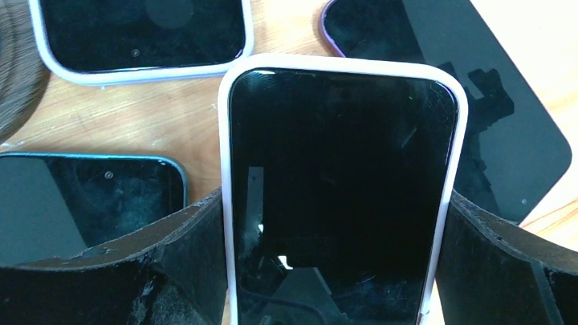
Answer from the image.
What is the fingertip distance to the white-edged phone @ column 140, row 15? I estimate 0.101m.
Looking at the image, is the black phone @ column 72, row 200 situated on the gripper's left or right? Should be left.
